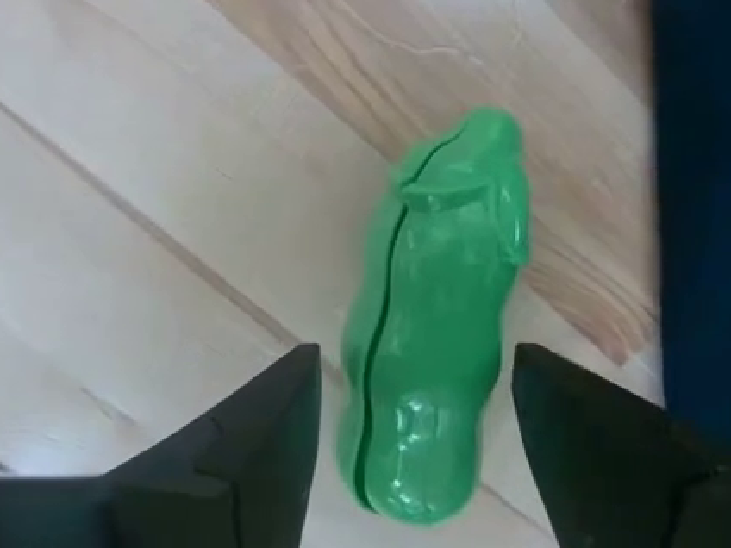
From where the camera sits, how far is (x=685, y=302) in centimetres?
12.5

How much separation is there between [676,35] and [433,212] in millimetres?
63

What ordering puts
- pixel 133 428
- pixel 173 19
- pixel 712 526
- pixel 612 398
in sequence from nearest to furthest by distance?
pixel 712 526 → pixel 612 398 → pixel 173 19 → pixel 133 428

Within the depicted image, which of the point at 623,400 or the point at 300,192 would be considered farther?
the point at 300,192

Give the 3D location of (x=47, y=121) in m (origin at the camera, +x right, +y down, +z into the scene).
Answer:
(-0.067, -0.032, 0.118)

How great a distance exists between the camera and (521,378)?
0.10 meters

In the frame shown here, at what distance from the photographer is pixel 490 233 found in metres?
0.09

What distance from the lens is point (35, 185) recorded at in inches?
4.79

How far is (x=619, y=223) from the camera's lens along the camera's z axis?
0.404 feet

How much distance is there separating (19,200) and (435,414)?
3.95 inches

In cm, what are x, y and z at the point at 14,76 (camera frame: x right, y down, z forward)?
(-7.3, -4.1, 11.5)

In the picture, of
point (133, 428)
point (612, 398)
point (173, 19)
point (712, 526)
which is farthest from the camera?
point (133, 428)

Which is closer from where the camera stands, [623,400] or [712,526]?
[712,526]

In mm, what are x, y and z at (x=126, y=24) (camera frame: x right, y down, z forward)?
(-48, -50, 113)

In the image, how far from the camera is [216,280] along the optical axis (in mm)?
127

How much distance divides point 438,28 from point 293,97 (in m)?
0.03

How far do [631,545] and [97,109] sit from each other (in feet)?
0.40

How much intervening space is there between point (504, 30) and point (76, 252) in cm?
10.4

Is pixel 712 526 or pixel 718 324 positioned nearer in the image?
pixel 712 526

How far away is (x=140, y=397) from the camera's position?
0.14 m

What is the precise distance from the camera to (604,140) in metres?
0.12

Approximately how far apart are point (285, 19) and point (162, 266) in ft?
0.20

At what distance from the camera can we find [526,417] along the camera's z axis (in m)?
0.10
